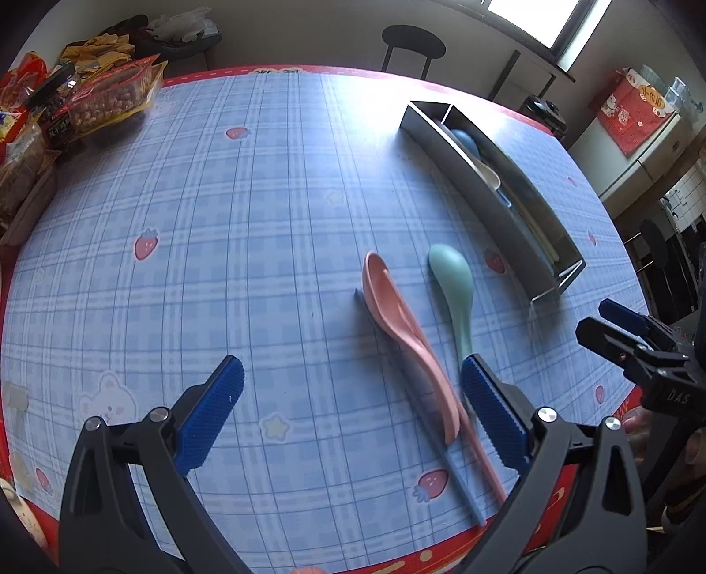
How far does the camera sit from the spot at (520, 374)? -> approximately 20.3 cm
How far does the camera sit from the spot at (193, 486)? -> approximately 11.9 cm
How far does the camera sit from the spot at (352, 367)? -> approximately 18.0 cm
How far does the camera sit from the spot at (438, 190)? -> approximately 27.4 cm
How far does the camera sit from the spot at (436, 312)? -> approximately 21.2 cm
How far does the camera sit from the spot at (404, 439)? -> approximately 16.5 cm
